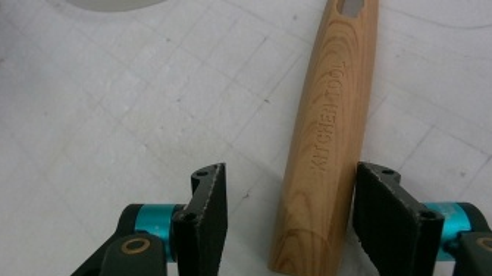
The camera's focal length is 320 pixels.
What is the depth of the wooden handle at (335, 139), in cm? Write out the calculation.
Actual span: about 2.3 cm
Edge pixels: (294, 131), (360, 144)
Span in the image = sqrt((360 - 294)^2 + (144 - 131)^2) = 67 px
Depth = focal length * actual span / span in the image = 320 * 2.3 / 67 = 11.0 cm
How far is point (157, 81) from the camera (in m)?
0.155
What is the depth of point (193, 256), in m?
0.069
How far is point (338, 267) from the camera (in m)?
0.101
